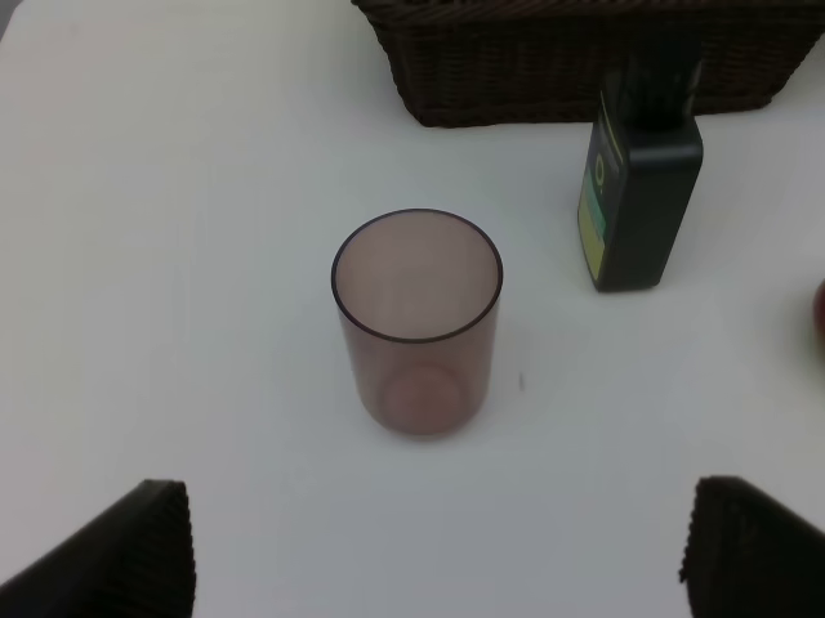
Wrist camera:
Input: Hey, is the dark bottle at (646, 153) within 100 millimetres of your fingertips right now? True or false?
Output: False.
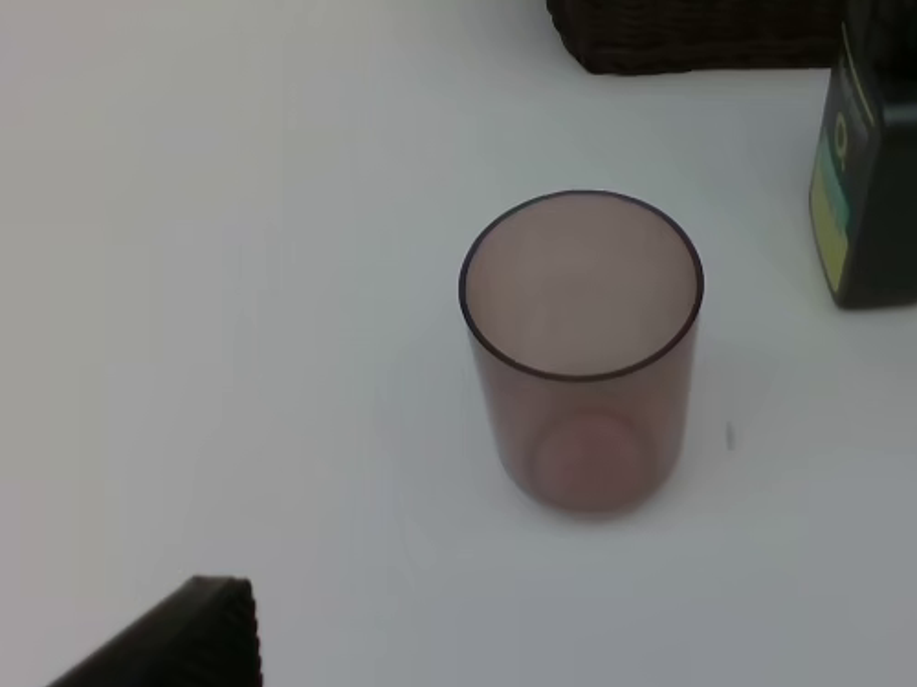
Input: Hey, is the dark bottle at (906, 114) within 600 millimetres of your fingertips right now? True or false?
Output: True.
